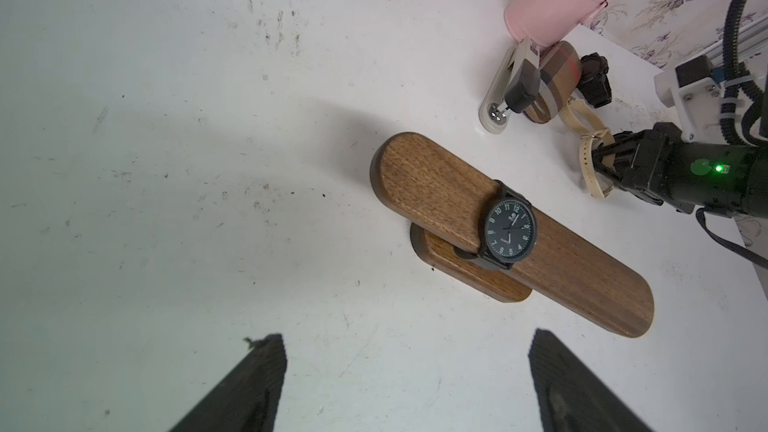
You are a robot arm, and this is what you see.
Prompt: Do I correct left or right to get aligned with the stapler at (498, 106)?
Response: Right

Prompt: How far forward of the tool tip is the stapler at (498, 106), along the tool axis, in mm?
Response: About 290 mm

